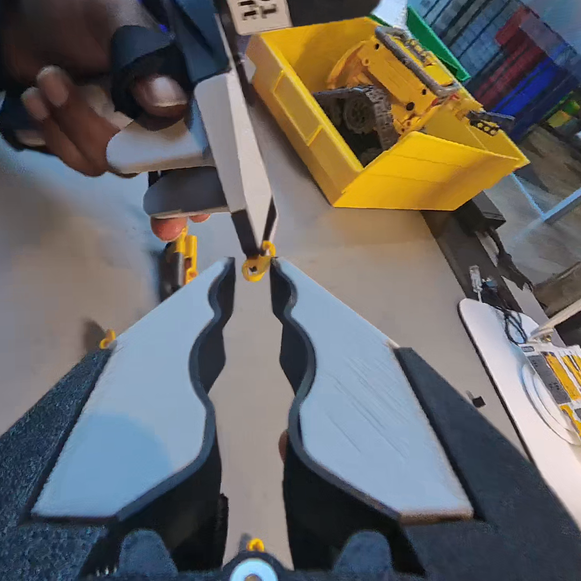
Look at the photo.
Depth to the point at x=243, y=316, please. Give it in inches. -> Close to 11.0 in.
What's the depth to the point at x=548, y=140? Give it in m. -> About 5.217 m.
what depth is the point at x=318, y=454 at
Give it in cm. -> 7.1 cm, roughly.
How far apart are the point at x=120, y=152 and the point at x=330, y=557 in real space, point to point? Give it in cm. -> Looks like 20.4 cm.
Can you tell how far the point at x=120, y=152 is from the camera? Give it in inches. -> The camera is 6.6 in from the point at x=120, y=152.
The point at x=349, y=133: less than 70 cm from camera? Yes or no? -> Yes.
